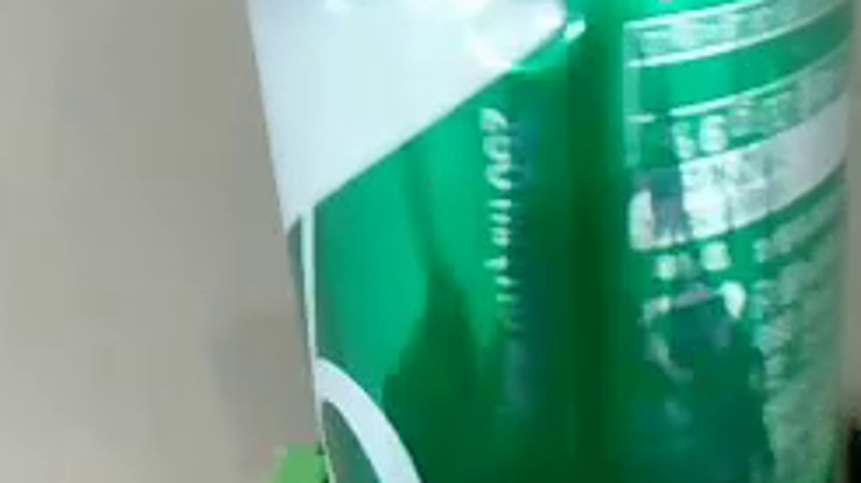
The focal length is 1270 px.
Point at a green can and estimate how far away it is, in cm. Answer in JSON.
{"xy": [582, 243], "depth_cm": 9.5}
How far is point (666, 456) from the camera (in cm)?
9.9
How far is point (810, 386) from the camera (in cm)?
10.5
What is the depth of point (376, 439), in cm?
10.4
